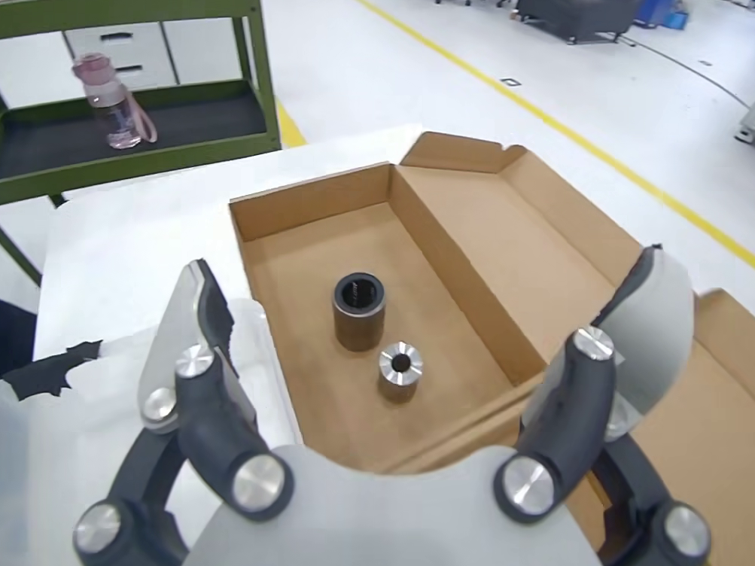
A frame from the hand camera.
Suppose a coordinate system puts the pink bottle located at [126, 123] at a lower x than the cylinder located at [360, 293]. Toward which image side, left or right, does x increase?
right
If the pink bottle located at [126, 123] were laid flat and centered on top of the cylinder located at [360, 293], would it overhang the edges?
yes
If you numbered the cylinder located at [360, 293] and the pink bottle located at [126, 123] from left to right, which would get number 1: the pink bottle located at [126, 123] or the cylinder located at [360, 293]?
the pink bottle
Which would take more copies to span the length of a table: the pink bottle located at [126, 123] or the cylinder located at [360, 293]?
the cylinder
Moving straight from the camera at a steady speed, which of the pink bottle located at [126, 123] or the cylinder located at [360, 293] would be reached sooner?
the cylinder
